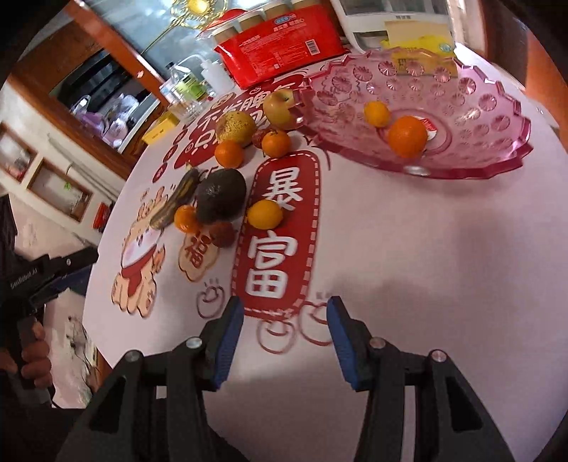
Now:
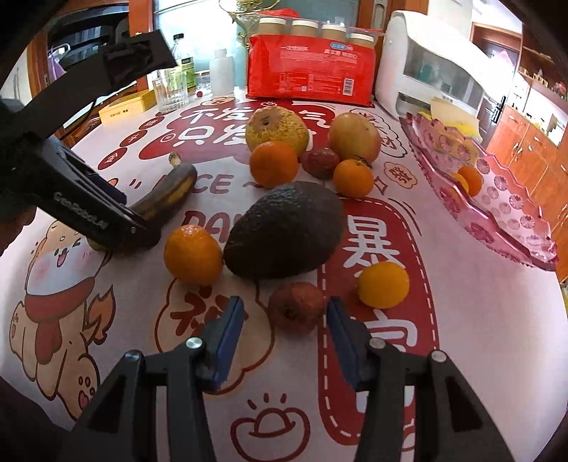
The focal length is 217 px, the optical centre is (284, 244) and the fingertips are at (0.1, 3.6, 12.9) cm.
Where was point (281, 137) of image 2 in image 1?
[228, 136]
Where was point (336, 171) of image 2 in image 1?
[262, 144]
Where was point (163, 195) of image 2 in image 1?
[177, 193]
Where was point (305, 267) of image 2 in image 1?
[229, 214]
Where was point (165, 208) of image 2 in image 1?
[179, 199]
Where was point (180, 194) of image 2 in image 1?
[186, 189]
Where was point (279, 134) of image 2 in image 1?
[226, 135]
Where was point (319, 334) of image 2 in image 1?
[237, 246]
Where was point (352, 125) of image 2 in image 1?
[270, 104]
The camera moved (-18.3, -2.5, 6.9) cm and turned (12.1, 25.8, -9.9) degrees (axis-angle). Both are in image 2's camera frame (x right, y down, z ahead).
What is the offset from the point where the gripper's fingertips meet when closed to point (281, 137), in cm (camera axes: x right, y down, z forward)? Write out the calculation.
Same point in image 1: (228, 136)
Lens distortion: large, but it has little effect on this depth
Without the rotation = (228, 136) rotated by (-12.1, -25.8, 9.9) degrees = (134, 154)
Disparity in x = 134 - 281 = -147 px
Pixels from centre = 134 - 284 = -150 px
Depth = (focal length × move right - pixels from centre × move ahead) / disparity = (217 × (-18.3) - (-150) × 6.9) / (-147) = (-3971.1 - (-1035)) / (-147) = -2936.1 / (-147) = 20.0 cm
Right of the camera ≈ -0.3 cm
Down from the camera ≈ -10.9 cm
From the fingertips = (right, down, depth) - fingertips = (-0.3, -10.9, 20.0) - (0.1, 3.6, 12.9) = (-0.4, -14.5, 7.1) cm
Is that point where the fingertips would close? no
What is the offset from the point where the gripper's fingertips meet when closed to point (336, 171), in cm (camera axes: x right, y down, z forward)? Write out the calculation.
Same point in image 1: (262, 144)
Lens distortion: small
Without the rotation = (262, 144) rotated by (-12.1, -25.8, 9.9) degrees = (173, 175)
Disparity in x = 173 - 336 = -163 px
Pixels from centre = 173 - 284 = -111 px
Depth = (focal length × move right - pixels from centre × move ahead) / disparity = (217 × (-18.3) - (-111) × 6.9) / (-163) = (-3971.1 - (-765.9)) / (-163) = -3205.2 / (-163) = 19.7 cm
Right of the camera ≈ 5.0 cm
Down from the camera ≈ -7.1 cm
From the fingertips = (right, down, depth) - fingertips = (5.0, -7.1, 19.7) - (0.1, 3.6, 12.9) = (4.9, -10.7, 6.8) cm
Is that point where the fingertips would close? no
